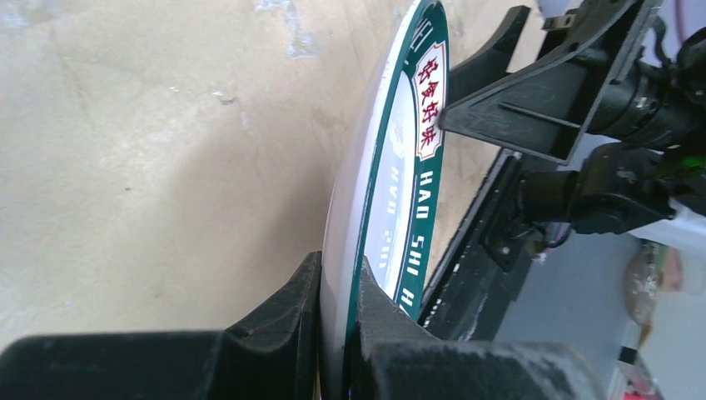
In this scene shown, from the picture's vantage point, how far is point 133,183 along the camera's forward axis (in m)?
0.216

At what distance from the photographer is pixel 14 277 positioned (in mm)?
185

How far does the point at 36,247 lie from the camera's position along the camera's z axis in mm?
190

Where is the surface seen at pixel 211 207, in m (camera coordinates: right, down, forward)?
(-0.099, 0.004, 0.244)

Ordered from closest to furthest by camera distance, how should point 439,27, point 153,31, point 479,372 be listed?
point 479,372, point 439,27, point 153,31

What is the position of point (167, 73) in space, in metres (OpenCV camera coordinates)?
(-0.120, -0.081, 0.226)

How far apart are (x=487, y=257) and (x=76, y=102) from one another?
1.330ft

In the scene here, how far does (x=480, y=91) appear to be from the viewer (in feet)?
0.705

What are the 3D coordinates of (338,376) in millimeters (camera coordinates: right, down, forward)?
(-5, 43, 88)

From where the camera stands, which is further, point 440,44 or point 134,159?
point 134,159

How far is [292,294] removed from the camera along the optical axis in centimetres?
9.8

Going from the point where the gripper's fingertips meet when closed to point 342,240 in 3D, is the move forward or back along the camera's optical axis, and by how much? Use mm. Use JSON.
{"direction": "back", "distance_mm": 53}

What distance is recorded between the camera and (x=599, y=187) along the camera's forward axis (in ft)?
1.156

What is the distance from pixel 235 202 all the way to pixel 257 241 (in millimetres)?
33

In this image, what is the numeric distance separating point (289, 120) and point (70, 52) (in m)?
0.135

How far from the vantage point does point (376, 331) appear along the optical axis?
7.4 centimetres

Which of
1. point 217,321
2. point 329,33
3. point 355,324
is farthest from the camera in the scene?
point 329,33

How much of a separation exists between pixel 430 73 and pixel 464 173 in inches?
9.27

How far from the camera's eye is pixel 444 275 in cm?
38.8

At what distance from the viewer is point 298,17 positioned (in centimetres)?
28.0

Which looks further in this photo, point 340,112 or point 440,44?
point 340,112

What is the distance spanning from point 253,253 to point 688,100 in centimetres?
33.0

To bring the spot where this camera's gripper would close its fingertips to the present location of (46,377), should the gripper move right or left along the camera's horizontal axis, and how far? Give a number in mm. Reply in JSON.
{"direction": "left", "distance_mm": 19}

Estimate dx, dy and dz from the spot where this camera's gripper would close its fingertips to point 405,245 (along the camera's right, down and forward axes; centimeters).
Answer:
(3.7, 0.3, 7.4)

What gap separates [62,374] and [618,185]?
1.377 ft

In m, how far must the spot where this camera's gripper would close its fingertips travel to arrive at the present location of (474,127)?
0.129

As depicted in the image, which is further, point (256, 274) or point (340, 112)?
point (340, 112)
